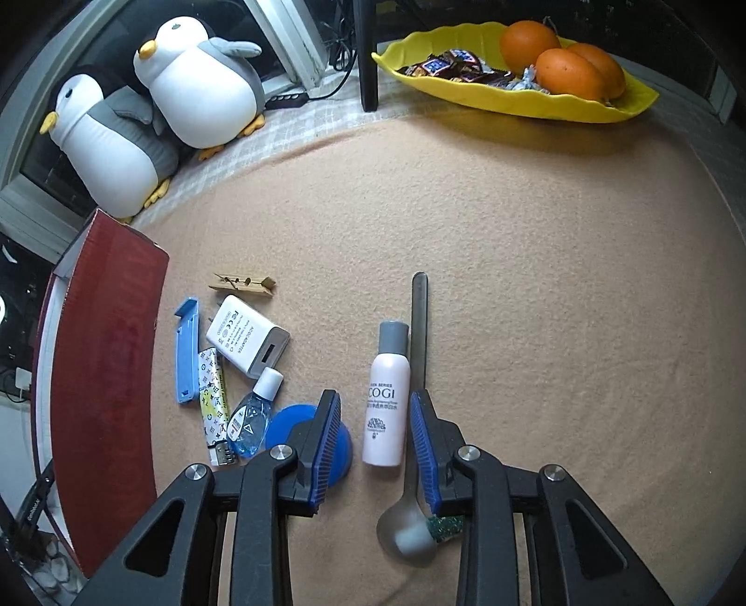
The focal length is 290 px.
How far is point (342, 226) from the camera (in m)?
0.190
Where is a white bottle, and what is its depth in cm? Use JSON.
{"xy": [384, 432], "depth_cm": 12.7}
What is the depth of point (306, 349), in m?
0.170
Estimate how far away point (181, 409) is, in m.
0.184
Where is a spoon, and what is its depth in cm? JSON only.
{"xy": [402, 531], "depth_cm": 11.6}
